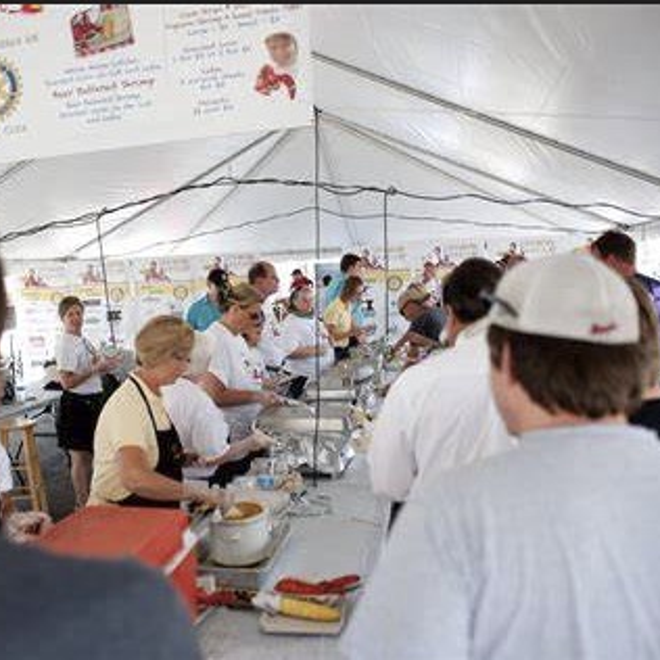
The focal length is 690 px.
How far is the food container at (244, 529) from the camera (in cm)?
178.3
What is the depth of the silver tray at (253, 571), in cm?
173.5
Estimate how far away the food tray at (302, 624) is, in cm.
155.1
